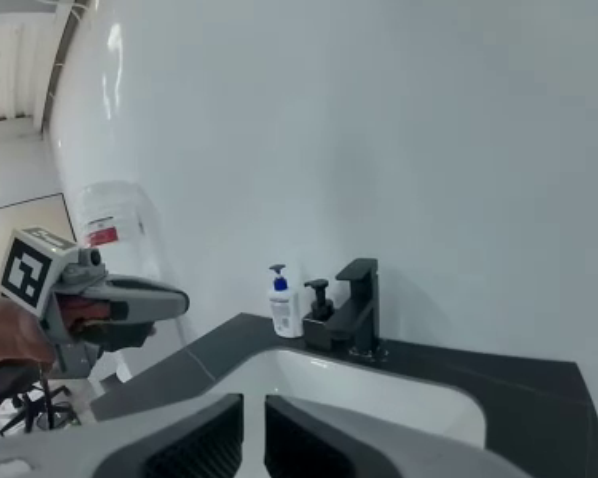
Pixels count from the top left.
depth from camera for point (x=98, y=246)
The camera is 0.734 metres from point (x=98, y=246).
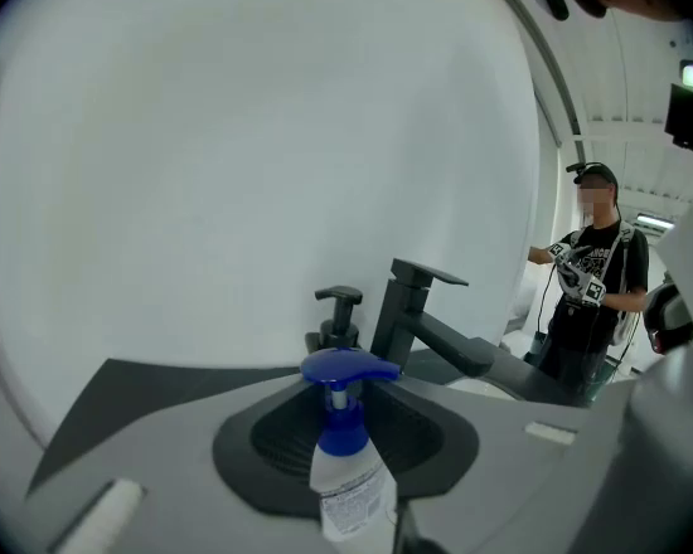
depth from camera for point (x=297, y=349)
The camera is 0.259 metres from point (x=297, y=349).
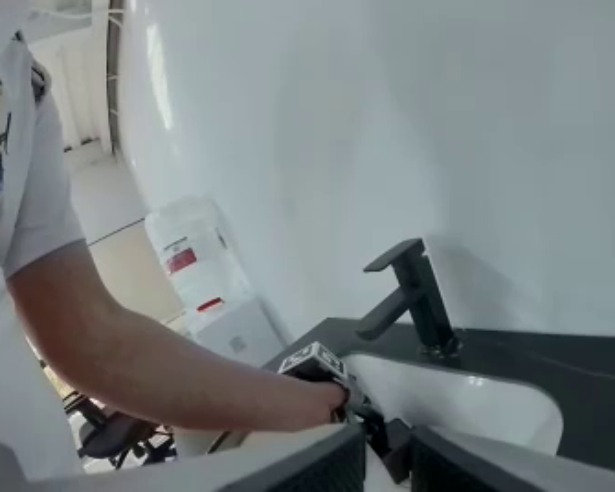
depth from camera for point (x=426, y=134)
The camera is 0.345 metres from point (x=426, y=134).
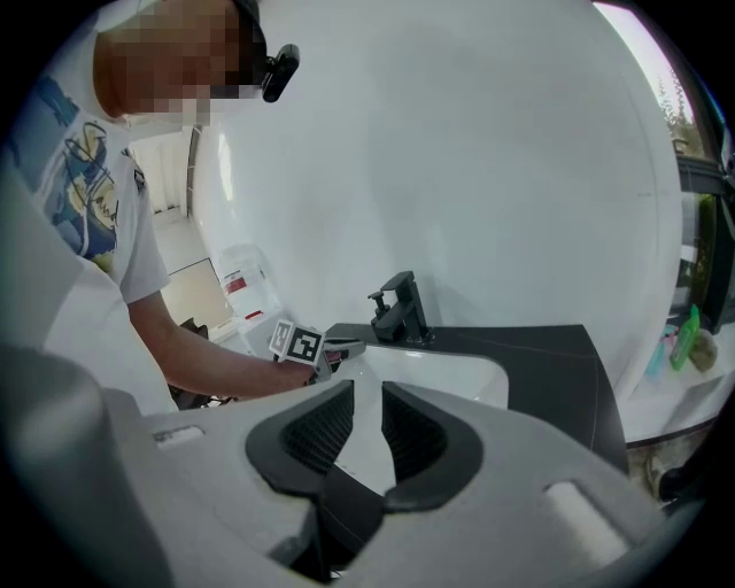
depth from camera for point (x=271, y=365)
The camera is 0.281 metres from point (x=271, y=365).
